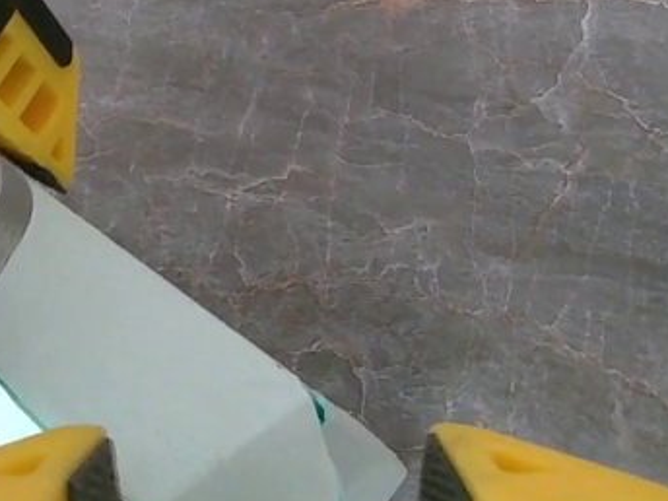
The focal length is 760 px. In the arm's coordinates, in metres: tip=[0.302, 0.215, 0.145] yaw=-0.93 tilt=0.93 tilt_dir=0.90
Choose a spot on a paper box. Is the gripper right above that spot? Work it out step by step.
Paper box: pixel (160, 375)
Where the gripper would land: (333, 473)
Error right in the image: about -0.024 m
Error up in the image: about 0.016 m
Image right, in the arm's axes = (cos(yaw), sin(yaw)) = (cos(-0.93), sin(-0.93)) = (0.598, -0.802)
Image up, in the arm's axes = (-sin(yaw), cos(yaw)) = (0.802, 0.598)
Move = error right * image right + error up * image up = -0.024 * (0.598, -0.802) + 0.016 * (0.802, 0.598) = (-0.002, 0.029) m
Goal = tip + move = (0.302, 0.215) + (-0.002, 0.029) = (0.300, 0.244) m
Distance to move = sqrt((-0.002)^2 + 0.029^2) = 0.029 m
Lined up (within 0.02 m)? 0.029 >= 0.02, so no
